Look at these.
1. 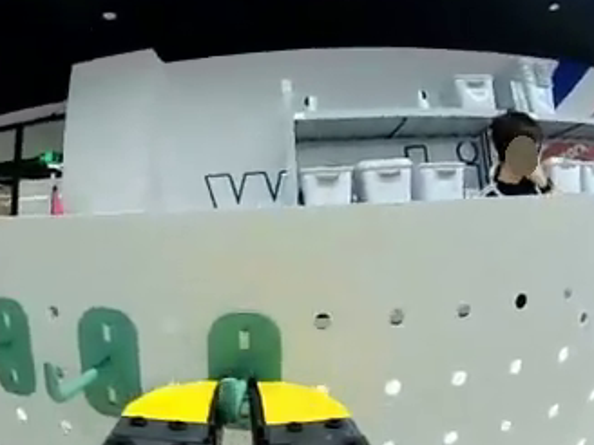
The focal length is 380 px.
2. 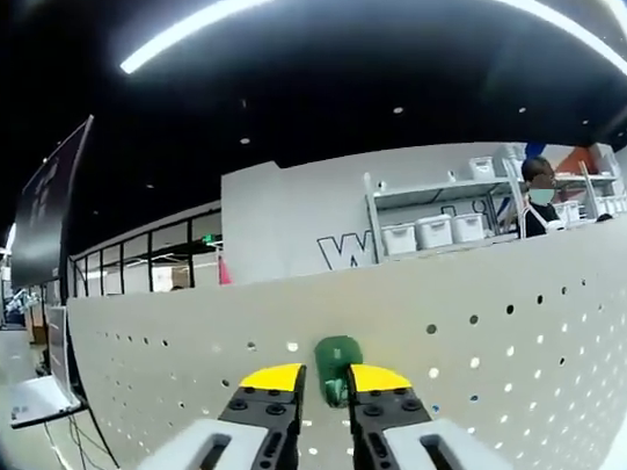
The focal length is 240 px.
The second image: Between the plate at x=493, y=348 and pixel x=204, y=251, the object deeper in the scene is pixel x=204, y=251.
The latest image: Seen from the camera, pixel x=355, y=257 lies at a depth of 259.6 centimeters.
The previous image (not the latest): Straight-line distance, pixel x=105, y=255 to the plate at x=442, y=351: 12.7 centimeters.
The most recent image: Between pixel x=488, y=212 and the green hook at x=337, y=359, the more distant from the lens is pixel x=488, y=212.
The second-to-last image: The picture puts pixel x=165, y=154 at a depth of 262.9 centimeters.
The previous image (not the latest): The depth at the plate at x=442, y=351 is 12.6 centimeters.
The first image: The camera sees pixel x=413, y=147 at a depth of 263.7 centimeters.
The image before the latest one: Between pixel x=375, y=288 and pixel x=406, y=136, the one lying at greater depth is pixel x=406, y=136.
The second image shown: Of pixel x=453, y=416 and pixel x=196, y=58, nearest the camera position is pixel x=453, y=416.
